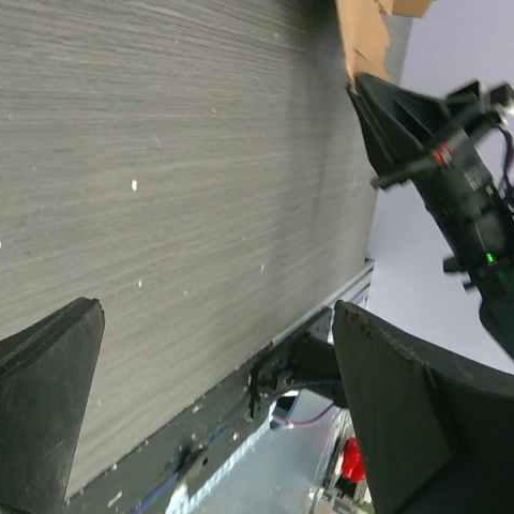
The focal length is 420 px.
### How far must I push the gripper forward so the fingertips line up with the cardboard at (364, 31) in mm?
304

### In this wrist-cam shot, is the cardboard at (364, 31) on the left or the right side of the fingers?
right

